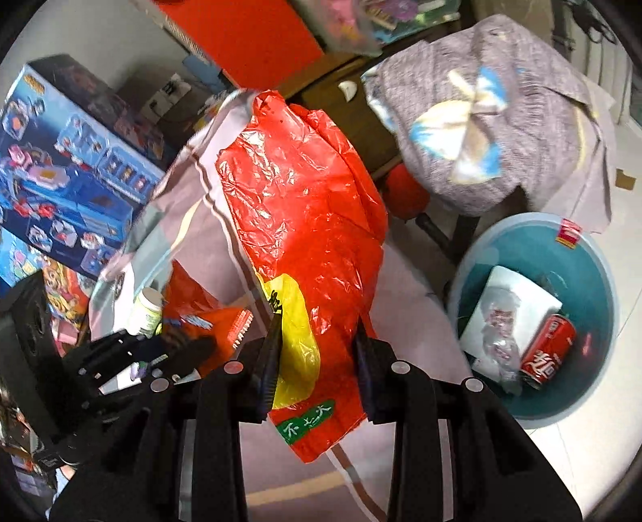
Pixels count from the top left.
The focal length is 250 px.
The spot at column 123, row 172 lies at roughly 37.0 cm from the camera.
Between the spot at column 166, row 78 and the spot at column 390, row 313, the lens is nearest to the spot at column 390, row 313.
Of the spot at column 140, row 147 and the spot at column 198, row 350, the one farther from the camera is the spot at column 140, row 147.
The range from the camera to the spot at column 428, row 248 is 70.8 cm.
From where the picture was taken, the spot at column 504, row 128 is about 19.1 cm away.
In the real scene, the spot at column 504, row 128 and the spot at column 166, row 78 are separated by 91.2 cm, point to point.
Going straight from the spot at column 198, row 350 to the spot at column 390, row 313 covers 14.2 cm.
